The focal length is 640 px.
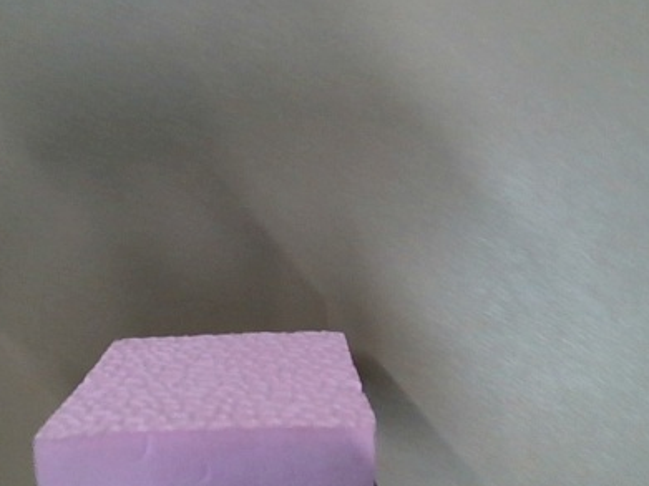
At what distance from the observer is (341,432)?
0.364ft

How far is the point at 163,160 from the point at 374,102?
0.063 metres

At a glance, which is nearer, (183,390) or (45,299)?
(183,390)

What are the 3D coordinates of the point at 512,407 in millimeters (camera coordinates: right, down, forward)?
(53, 46, 187)

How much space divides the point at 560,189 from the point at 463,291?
3.8 centimetres

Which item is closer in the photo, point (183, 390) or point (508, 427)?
point (183, 390)

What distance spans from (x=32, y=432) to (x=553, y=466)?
0.158m

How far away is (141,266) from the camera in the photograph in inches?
7.44

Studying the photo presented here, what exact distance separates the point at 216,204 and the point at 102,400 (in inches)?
3.04

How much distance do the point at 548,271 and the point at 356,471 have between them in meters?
0.095

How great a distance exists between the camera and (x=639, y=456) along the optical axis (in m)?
0.187

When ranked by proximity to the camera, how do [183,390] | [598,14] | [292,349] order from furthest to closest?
[598,14] > [292,349] > [183,390]

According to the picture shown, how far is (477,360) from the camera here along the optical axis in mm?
186

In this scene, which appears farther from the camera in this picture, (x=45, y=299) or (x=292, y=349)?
(x=45, y=299)

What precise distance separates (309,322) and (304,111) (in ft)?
0.199

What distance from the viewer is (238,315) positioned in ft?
0.621

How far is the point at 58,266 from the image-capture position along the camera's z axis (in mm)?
191

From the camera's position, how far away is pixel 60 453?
0.351 ft

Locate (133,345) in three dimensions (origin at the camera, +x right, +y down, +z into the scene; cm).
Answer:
(-4.8, 2.6, 15.7)

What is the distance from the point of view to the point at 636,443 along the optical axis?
0.186 meters

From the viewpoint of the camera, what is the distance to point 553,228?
181 millimetres

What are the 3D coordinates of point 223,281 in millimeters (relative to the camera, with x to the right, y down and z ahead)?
(-30, 11, 188)

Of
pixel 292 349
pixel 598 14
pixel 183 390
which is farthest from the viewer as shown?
pixel 598 14
